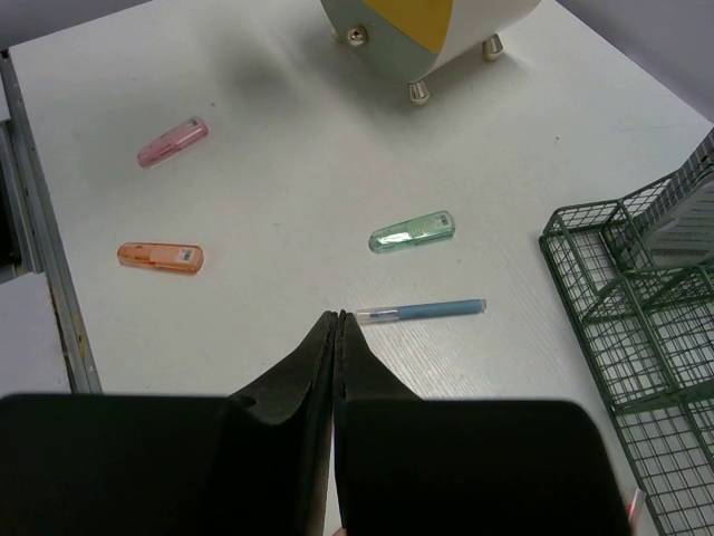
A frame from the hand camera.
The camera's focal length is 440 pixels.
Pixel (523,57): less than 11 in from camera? No
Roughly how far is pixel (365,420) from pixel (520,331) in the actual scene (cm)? Somewhere around 39.0 cm.
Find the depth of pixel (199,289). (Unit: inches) Maybe 16.6 in.
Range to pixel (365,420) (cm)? Maybe 3.3 cm.
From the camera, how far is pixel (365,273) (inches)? Close to 16.7 in.
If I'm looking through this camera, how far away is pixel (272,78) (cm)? Estimated at 55.2 cm.
